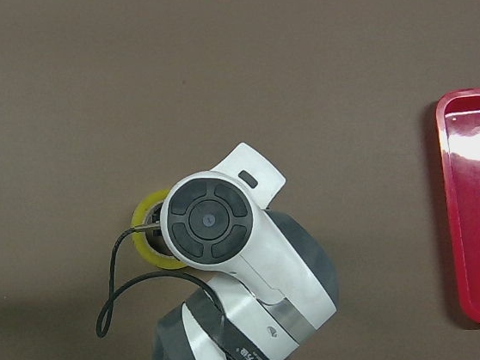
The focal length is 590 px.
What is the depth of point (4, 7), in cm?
88.6
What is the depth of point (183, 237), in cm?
46.3
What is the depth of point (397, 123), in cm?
87.3
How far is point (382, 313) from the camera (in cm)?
84.1
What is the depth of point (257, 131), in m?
0.872
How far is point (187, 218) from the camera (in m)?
0.465
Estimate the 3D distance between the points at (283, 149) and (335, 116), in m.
0.092
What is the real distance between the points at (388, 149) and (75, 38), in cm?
49.5
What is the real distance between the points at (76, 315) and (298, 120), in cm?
43.2
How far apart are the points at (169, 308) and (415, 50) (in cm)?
53.0
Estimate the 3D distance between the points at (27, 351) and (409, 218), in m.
0.580
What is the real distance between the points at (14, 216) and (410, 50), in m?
0.637
